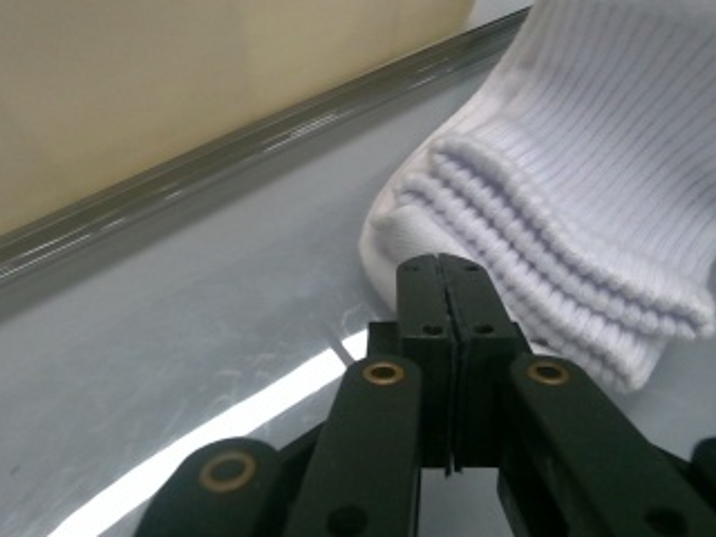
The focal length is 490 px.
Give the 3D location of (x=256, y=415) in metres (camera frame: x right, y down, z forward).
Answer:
(-0.025, 0.036, 0.121)

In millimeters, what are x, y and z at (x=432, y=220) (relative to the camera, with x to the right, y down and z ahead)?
(17, -11, 112)

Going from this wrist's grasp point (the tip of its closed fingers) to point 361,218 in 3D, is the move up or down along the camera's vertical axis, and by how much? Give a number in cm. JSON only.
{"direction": "up", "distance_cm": 2.3}

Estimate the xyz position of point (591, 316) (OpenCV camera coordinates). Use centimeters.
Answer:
(5.0, 1.0, 10.1)

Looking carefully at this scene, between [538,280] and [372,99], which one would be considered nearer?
[538,280]

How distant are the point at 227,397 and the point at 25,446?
0.047 meters

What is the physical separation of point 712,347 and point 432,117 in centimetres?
11.3

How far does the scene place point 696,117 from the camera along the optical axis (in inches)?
3.87

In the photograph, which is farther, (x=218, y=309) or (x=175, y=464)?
(x=218, y=309)

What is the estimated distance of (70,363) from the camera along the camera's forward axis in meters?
0.128

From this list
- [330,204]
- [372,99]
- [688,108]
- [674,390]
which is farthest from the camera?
[372,99]

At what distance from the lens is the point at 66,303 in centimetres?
13.6

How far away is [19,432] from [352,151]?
0.392ft

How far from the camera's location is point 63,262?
0.142 meters

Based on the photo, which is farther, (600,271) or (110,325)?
(110,325)

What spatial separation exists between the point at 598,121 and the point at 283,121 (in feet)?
0.315

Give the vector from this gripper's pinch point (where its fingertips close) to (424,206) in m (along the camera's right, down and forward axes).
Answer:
(-0.001, -0.022, 0.001)

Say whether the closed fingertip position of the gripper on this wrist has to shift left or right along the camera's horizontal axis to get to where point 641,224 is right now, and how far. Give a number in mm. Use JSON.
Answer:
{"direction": "right", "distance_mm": 48}

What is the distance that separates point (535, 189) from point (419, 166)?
28 mm

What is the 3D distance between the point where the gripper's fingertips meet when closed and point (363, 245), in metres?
0.023

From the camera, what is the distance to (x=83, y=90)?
0.383ft

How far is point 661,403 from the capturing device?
0.120m

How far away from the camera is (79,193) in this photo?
0.452 ft

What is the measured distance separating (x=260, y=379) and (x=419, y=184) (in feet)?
0.207

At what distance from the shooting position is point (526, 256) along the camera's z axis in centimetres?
10.6

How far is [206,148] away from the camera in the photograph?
0.151 metres

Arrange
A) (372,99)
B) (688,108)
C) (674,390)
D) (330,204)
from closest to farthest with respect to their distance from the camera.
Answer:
1. (688,108)
2. (674,390)
3. (330,204)
4. (372,99)
